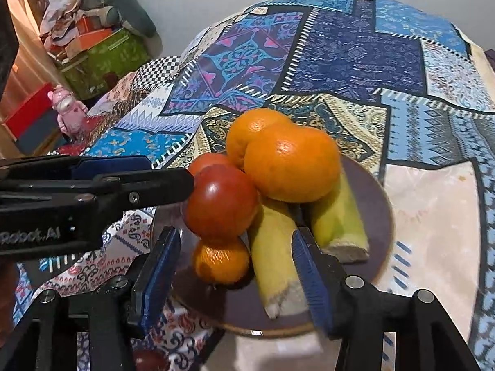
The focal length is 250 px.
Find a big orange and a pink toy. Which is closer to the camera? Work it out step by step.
Big orange: pixel (292, 164), depth ~ 14.2 cm
Pink toy: pixel (72, 112), depth ~ 80.8 cm
Depths: 14.2 < 80.8
Answer: big orange
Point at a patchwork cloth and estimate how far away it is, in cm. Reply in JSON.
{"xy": [410, 101], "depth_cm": 25.5}
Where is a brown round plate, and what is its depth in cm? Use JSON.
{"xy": [236, 308], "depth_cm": 14.4}
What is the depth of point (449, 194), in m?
0.15
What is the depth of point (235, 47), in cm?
43.8
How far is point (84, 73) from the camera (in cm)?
123.8
